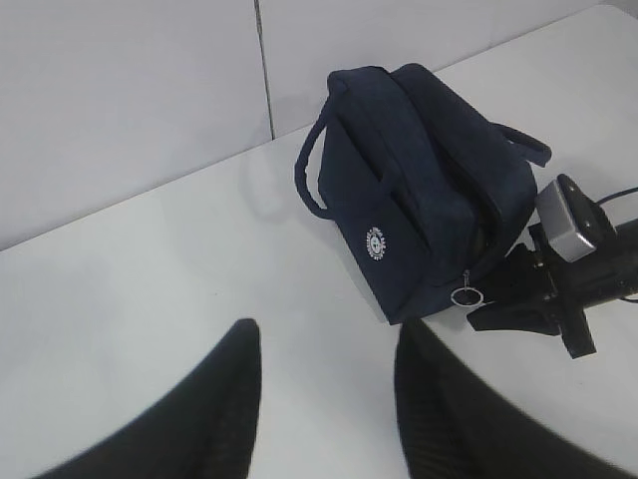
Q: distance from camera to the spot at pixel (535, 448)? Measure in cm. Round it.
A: 7 cm
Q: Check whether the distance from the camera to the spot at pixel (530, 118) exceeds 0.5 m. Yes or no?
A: yes
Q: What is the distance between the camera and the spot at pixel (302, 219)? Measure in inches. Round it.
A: 23 in
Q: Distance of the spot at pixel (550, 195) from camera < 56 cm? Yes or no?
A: yes
